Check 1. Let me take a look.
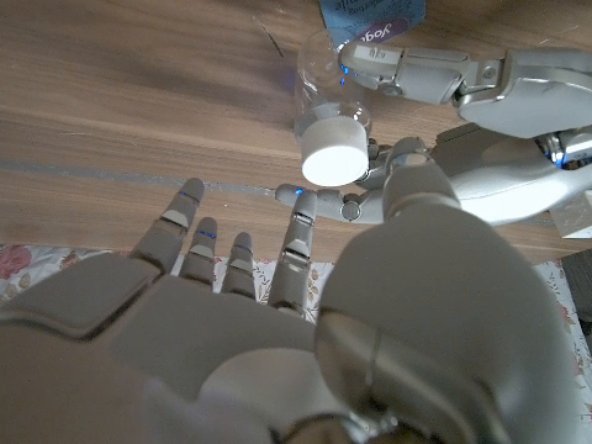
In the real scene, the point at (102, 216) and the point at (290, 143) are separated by 32 cm, point to point.
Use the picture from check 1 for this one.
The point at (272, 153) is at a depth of 33 cm.
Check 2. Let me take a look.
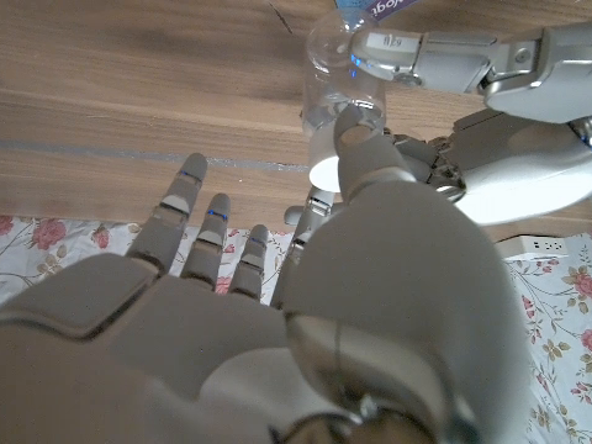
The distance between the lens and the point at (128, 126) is 30 cm.
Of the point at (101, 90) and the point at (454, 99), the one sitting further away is the point at (454, 99).
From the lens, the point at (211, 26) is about 21 cm away.
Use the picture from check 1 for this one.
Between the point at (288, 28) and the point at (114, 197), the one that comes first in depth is the point at (288, 28).
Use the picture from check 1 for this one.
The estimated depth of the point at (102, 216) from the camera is 41 cm.
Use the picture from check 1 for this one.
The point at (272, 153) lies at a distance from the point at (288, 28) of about 13 cm.
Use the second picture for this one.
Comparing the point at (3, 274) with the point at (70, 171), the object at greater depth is the point at (3, 274).
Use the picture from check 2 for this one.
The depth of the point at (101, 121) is 29 cm.
